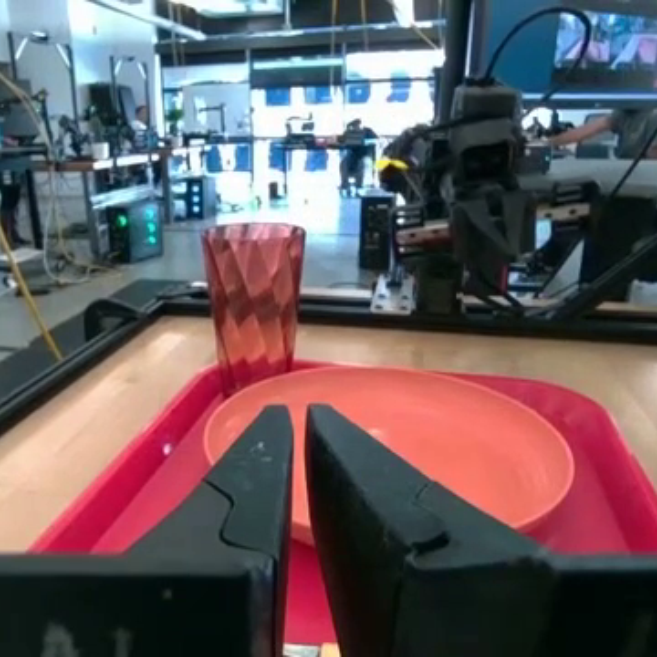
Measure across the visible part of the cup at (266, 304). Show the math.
True size: about 7.5 cm
Edge pixels: (212, 312), (297, 301)
Size in the image = sqrt((297 - 212)^2 + (312 - 301)^2) = 86 px
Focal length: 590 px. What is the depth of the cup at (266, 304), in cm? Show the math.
Distance = focal length * true size / size in the image = 590 * 7.5 / 86 = 51.5 cm
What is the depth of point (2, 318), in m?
3.350
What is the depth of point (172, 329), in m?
0.738
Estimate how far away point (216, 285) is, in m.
0.507
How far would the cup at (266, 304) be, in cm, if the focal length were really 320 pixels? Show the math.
Distance = focal length * true size / size in the image = 320 * 7.5 / 86 = 27.9 cm
